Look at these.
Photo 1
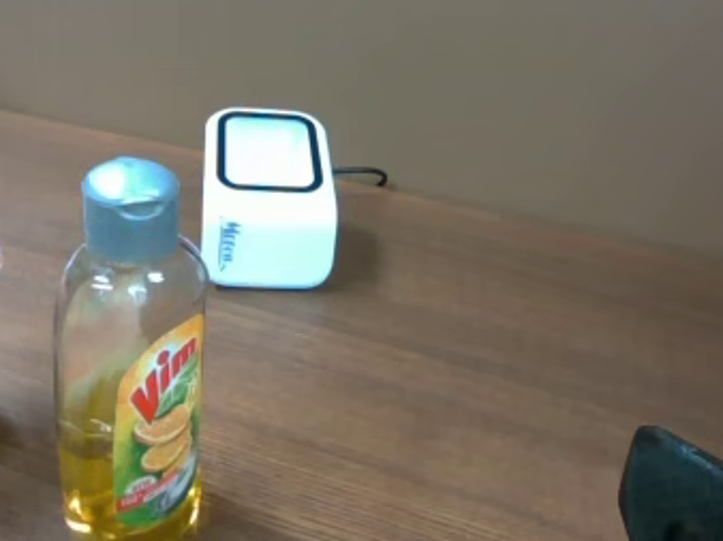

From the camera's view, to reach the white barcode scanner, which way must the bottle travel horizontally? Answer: right
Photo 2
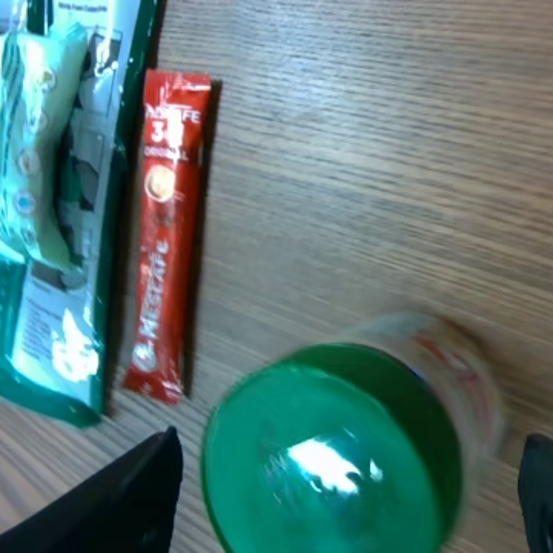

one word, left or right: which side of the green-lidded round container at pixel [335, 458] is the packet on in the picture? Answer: left
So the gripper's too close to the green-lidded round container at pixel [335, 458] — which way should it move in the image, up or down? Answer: up
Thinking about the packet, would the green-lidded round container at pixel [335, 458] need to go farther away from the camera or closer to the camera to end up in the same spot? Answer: farther
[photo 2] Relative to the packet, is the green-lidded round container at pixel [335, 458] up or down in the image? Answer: down
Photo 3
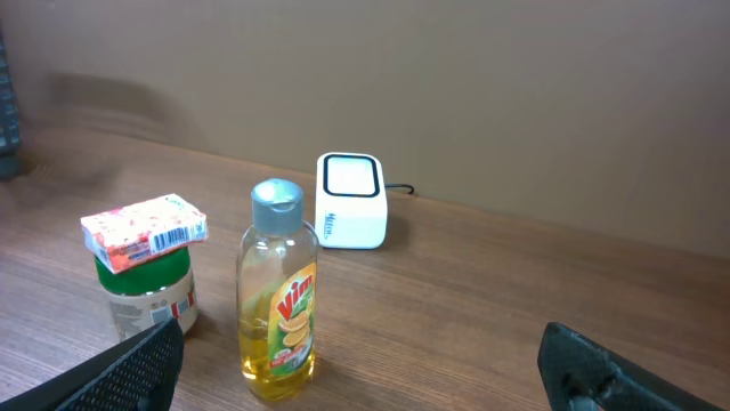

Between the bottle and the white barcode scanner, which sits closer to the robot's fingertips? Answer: the bottle
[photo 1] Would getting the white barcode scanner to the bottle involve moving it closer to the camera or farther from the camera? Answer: closer
